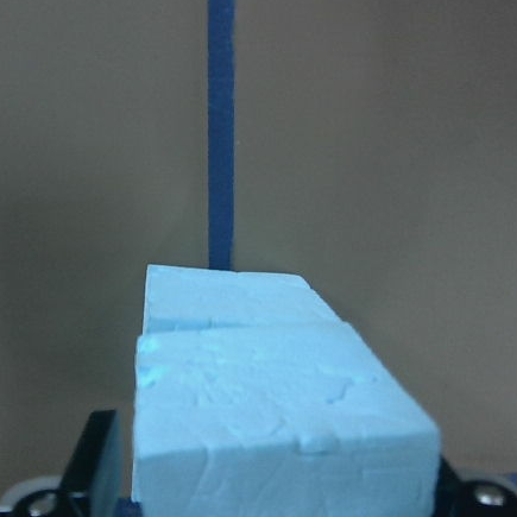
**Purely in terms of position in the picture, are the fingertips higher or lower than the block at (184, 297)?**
Lower.

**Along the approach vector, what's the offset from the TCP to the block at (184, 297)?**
About 3.3 cm.

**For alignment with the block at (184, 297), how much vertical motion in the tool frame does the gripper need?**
Up: 3.2 cm.

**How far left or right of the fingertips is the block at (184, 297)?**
Left: 1.9 cm.

